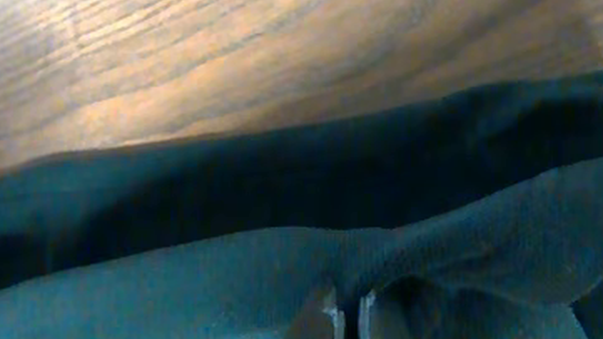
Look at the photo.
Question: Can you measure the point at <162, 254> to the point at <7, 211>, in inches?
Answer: About 5.0 inches

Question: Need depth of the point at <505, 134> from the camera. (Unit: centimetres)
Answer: About 20.4 centimetres

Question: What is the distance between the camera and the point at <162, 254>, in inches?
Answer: About 10.3 inches

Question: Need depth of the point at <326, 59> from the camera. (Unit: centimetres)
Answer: About 24.0 centimetres

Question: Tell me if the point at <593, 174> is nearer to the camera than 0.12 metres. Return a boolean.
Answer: False

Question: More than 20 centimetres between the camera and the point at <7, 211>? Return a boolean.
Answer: True

